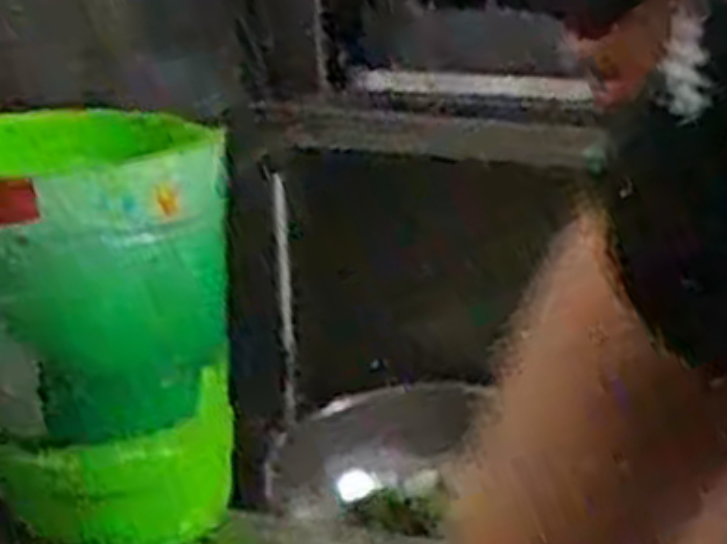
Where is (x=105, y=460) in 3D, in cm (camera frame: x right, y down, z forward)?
(-10.7, 7.8, 59.9)

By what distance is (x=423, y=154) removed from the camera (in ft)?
3.687

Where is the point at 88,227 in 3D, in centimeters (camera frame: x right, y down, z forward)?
(-10.9, -1.8, 58.0)

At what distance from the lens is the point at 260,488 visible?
1.070 m

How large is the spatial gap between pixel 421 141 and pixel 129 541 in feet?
1.821

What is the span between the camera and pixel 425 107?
3.697ft

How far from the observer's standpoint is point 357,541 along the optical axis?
24.74 inches

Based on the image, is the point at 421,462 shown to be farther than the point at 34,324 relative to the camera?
Yes

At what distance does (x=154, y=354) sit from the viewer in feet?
2.038

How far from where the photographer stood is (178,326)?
2.023 ft

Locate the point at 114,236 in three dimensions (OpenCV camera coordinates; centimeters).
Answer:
(-9.9, -1.4, 58.4)

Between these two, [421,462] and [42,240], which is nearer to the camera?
[42,240]

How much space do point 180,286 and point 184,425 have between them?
5.8cm

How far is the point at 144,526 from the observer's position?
0.611m

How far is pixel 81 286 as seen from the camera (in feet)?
1.943

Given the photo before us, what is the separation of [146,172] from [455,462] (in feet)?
1.848

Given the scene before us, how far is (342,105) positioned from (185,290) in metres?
0.523

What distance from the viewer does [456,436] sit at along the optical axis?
1.111 metres

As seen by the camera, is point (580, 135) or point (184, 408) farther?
point (580, 135)

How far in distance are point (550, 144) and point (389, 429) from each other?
0.245m

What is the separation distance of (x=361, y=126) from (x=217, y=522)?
1.747 ft
